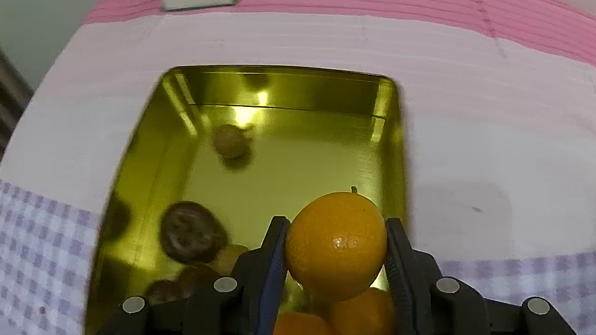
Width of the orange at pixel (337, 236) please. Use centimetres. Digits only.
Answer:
3.4
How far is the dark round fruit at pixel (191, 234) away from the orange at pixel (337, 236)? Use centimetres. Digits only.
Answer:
11.6
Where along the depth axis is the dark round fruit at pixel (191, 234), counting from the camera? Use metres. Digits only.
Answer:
0.168
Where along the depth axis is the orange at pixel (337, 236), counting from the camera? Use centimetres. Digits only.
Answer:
9.5
